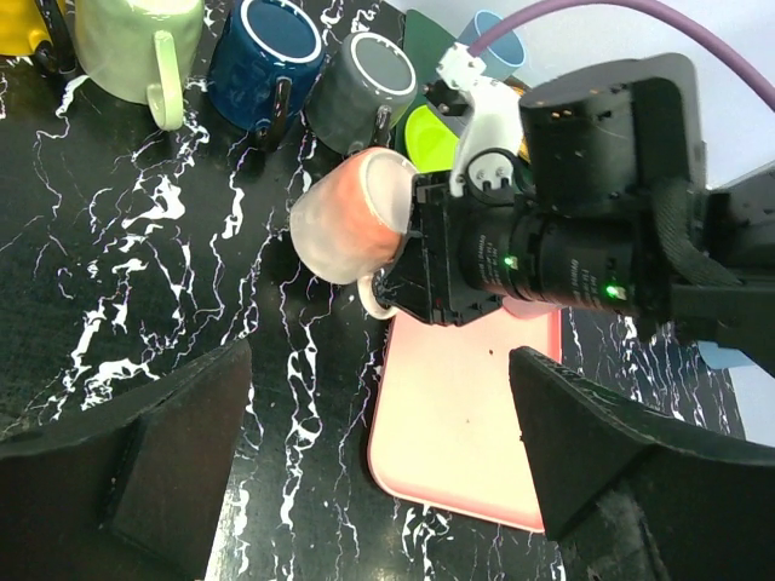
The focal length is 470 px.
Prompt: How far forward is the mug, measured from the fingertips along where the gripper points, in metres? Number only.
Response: 0.172

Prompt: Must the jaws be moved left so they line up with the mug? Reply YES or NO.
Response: YES

